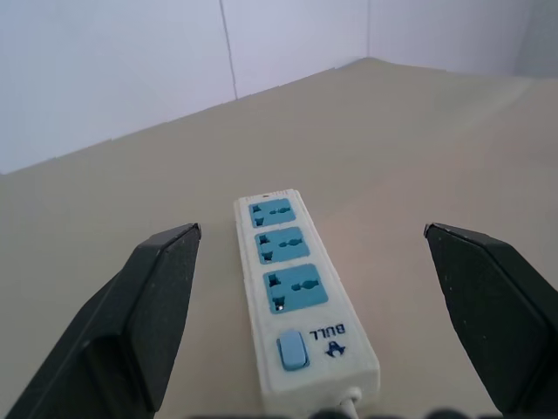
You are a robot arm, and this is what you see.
Q: Distance of the strip at x=301, y=289 relative to the spot at x=319, y=58?
A: 63.8 centimetres.
Q: Can you estimate how far the spot at x=271, y=354 is from the spot at x=234, y=182?
A: 24.2 centimetres.
Q: How far away from the viewer does the strip at x=301, y=289 sit?
A: 19.8 centimetres.
